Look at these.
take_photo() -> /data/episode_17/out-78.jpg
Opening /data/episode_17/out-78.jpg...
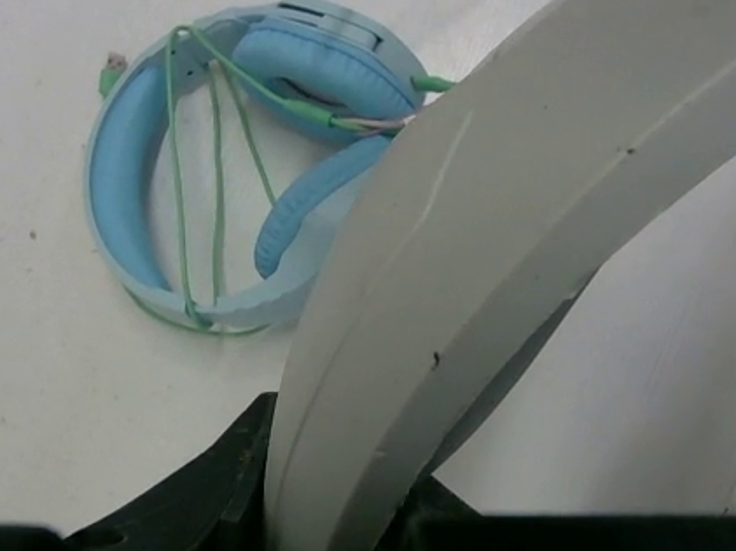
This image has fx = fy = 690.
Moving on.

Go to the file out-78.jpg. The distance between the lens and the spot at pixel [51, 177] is 47.0 cm.
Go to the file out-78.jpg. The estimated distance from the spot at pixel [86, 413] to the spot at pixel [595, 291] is 34.6 cm.
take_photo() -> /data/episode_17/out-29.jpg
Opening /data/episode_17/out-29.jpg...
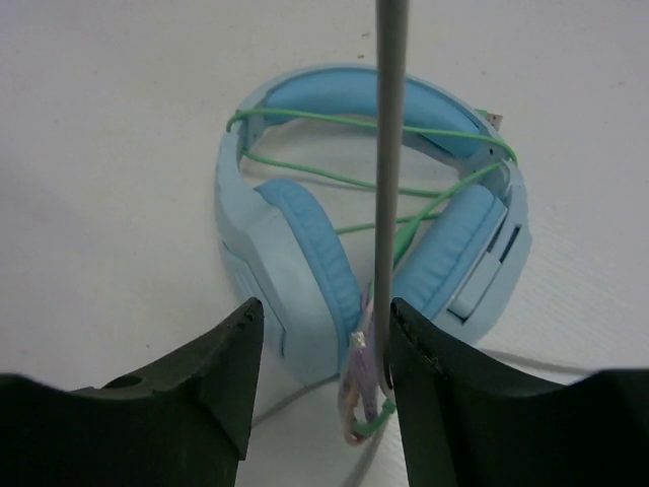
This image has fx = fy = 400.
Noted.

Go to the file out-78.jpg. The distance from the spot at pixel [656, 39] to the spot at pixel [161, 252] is 42.3 cm.
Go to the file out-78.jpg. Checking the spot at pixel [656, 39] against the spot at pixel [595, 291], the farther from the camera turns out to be the spot at pixel [595, 291].
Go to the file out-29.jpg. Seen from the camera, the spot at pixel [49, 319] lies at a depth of 27.6 cm.
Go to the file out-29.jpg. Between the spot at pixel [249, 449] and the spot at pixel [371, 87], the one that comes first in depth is the spot at pixel [249, 449].
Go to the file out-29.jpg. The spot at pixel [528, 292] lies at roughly 26.9 cm from the camera.
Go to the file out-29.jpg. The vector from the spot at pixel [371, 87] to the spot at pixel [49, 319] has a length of 28.0 cm.
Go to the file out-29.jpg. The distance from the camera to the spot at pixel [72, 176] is 32.0 cm.
